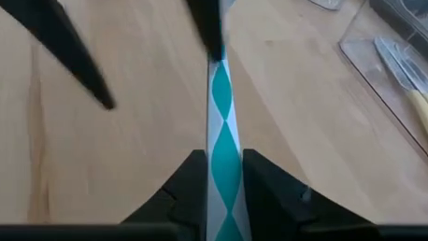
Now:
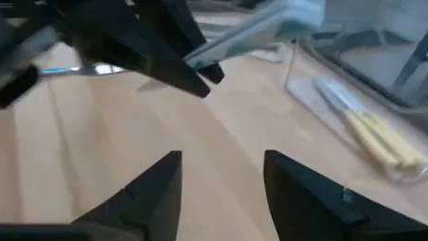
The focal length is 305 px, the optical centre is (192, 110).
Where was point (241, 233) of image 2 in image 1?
out of view
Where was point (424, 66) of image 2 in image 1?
out of view
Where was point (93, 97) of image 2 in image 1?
[87, 21]
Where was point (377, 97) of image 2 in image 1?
out of view
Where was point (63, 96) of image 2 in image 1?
hidden
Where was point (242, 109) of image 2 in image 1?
[281, 68]
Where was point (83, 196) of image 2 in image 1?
[50, 169]
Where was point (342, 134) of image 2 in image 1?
[404, 122]
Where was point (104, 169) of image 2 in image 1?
[85, 130]
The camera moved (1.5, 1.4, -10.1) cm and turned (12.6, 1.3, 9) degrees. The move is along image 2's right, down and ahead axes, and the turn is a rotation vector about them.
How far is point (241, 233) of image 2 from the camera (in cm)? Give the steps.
Match in image 1: out of view, so can't triangulate
Estimated depth: about 27.8 cm
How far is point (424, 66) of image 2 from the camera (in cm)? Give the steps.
Match in image 1: out of view, so can't triangulate
Estimated depth: about 282.5 cm
